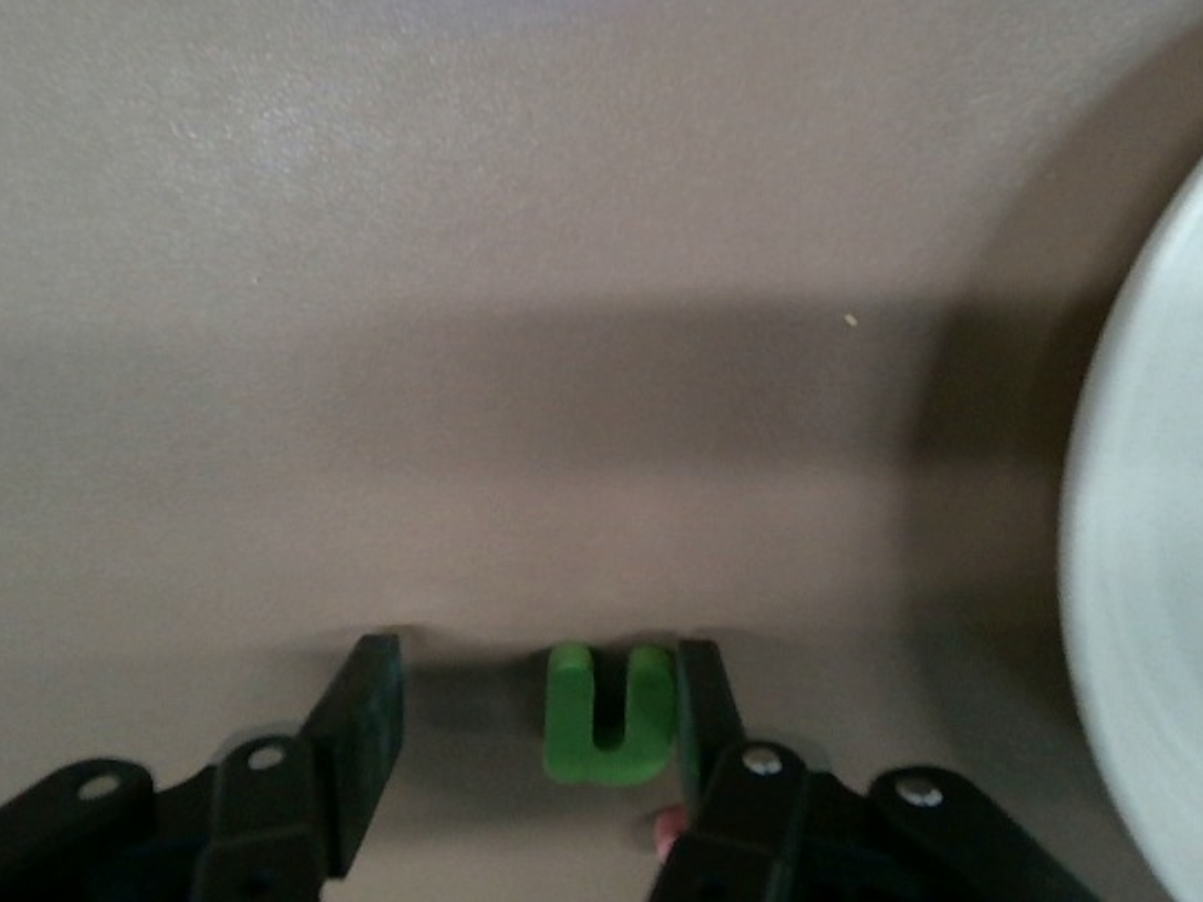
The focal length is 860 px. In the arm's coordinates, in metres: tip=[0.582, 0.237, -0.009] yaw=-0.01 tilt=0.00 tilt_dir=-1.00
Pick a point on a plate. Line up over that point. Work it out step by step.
Plate: pixel (1181, 535)
Spot straight below the gripper: (542, 685)
Gap right in the picture ≈ 0.114 m
Gap up in the picture ≈ 0.031 m
Picture right, in the arm's axes = (cos(yaw), sin(yaw)) = (cos(-0.01), sin(-0.01)) = (1.000, -0.010)
Picture up, in the arm's axes = (-sin(yaw), cos(yaw)) = (0.010, 1.000)
Move = gap right * picture right + gap up * picture up = 0.114 * (1.000, -0.010) + 0.031 * (0.010, 1.000) = (0.114, 0.030) m
Target = tip + move = (0.582, 0.237) + (0.114, 0.030) = (0.696, 0.267) m
Length of the move = sqrt(0.114^2 + 0.030^2) = 0.118 m
Already lined up (within 0.02 m)? 0.118 >= 0.02, so no
